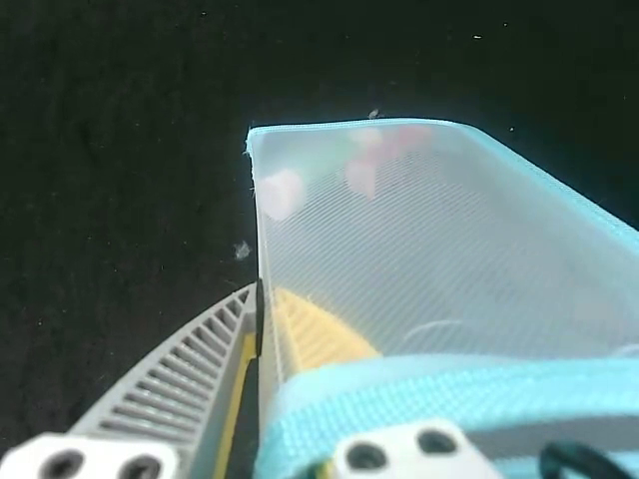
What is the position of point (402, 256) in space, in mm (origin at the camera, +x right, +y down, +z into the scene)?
(42, 10, 203)

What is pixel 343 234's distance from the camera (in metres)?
0.22

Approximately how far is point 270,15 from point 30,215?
181 mm

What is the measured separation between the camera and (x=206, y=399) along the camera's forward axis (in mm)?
92

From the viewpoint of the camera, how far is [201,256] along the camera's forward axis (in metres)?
0.26

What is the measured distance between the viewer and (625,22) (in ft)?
0.89

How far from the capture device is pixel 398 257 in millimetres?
203

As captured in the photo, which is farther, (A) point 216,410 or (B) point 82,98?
(B) point 82,98

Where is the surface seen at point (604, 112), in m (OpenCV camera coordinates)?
(0.176, -0.072, 0.270)

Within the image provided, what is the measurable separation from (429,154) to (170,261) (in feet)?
0.51

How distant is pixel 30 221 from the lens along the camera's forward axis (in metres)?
0.26

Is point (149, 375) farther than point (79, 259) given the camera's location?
No

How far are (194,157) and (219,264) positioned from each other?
2.53 inches

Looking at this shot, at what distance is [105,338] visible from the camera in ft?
0.84

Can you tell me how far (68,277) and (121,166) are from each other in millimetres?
70

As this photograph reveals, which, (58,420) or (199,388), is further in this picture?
(58,420)

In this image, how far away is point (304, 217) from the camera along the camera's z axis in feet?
0.74
